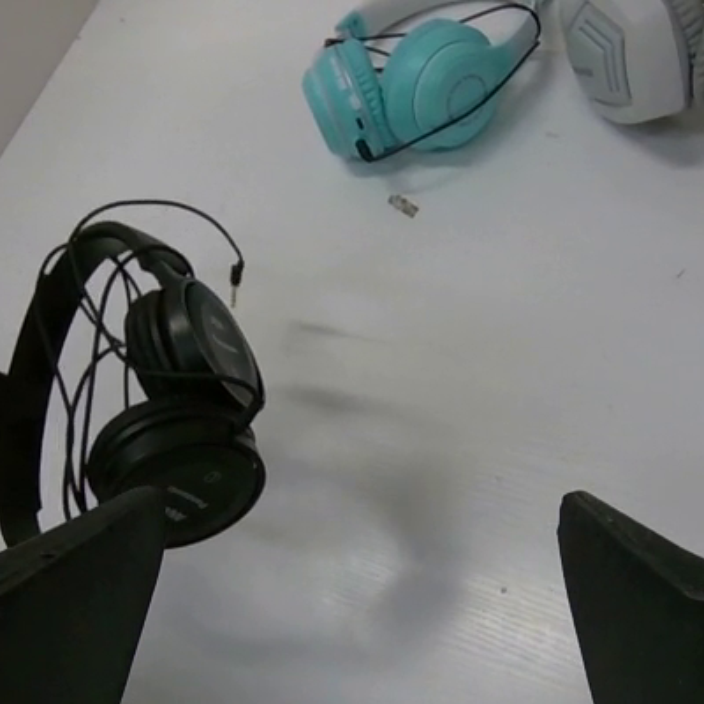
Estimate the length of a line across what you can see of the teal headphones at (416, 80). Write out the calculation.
True size ≈ 14.6 cm
Endpoints: (303, 80), (507, 80)
Size in the image = 507 − 303 = 204 px
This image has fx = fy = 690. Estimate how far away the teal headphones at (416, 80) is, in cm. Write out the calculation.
Depth = focal length × true size / size in the image = 690 × 14.6 / 204 = 49.4 cm
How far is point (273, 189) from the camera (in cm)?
57.0
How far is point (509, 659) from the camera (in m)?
0.350
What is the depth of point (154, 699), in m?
0.419
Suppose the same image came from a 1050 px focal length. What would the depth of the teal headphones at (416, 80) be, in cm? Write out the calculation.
Depth = focal length × true size / size in the image = 1050 × 14.6 / 204 = 75.1 cm
